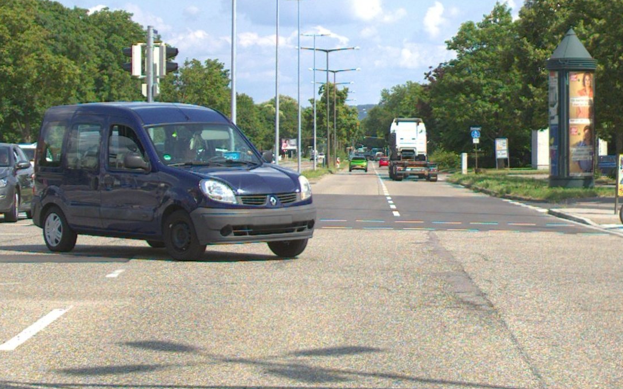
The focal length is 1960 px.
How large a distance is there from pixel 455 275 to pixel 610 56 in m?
56.4

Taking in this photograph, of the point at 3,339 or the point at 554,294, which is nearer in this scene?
the point at 3,339

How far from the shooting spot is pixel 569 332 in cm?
1414

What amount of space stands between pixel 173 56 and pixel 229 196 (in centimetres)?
1463

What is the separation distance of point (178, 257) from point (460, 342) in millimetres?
8229

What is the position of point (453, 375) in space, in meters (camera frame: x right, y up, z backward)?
(0.85, -1.08, -11.75)

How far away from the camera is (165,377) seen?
11.5 m

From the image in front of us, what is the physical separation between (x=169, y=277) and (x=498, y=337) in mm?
5566

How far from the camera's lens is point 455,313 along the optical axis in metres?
15.4

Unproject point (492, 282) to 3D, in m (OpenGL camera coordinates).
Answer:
(1.72, -0.83, -18.66)

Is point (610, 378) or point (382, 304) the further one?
point (382, 304)

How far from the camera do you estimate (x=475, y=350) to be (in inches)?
514

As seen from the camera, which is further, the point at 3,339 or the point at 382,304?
the point at 382,304

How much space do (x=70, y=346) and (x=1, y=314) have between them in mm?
2278

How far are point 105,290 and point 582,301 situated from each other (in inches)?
164

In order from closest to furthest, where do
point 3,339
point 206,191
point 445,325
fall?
point 3,339 → point 445,325 → point 206,191

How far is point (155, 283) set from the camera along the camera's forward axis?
18.0 metres

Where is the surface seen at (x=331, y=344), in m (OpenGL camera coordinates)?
(0.14, -1.01, -13.33)

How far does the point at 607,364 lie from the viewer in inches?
487

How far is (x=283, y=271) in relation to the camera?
19.7 metres

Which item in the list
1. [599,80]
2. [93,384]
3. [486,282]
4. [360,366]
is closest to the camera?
[93,384]

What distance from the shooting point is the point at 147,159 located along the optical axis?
22088mm

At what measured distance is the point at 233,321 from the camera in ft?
48.4
